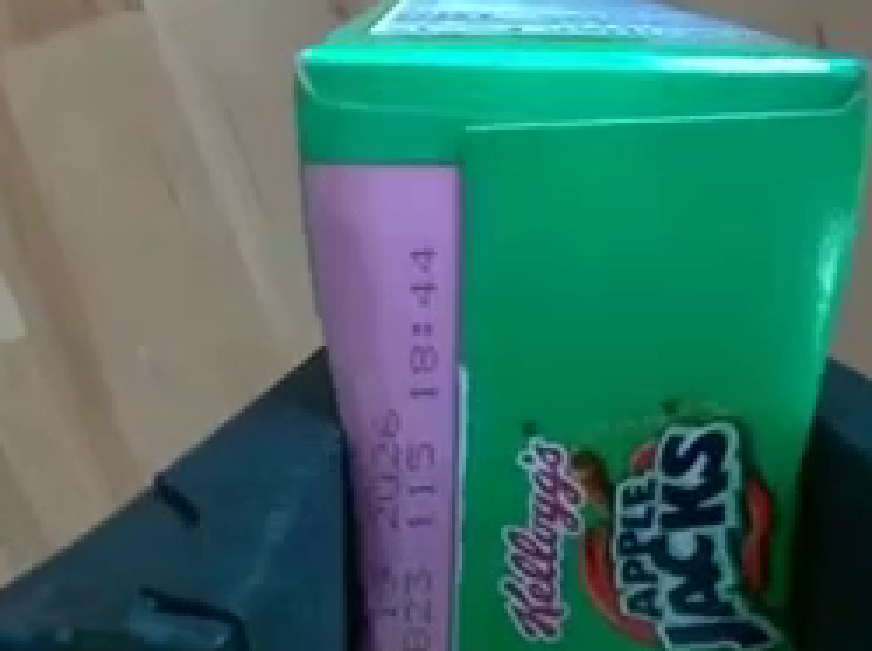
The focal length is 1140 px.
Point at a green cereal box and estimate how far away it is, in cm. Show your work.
Position in the image: (583, 152)
Edges: (341, 404), (810, 404)
Size in pixels = 810 - 341 = 469 px
Physical size ~ 3.4 cm
Distance from the camera = focal length * physical size / size in pixels = 1140 * 3.4 / 469 = 8.3 cm
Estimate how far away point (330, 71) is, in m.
0.08
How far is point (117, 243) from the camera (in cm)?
21.2
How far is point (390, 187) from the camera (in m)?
0.08
